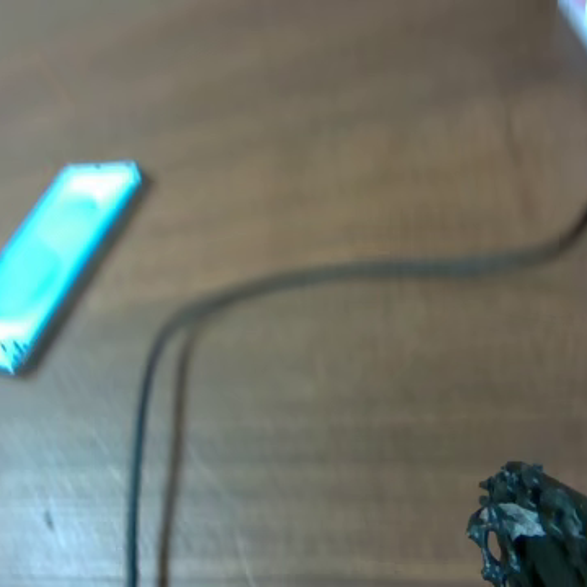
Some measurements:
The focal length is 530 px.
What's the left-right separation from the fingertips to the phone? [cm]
left: 11.5cm

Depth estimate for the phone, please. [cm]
29.2cm

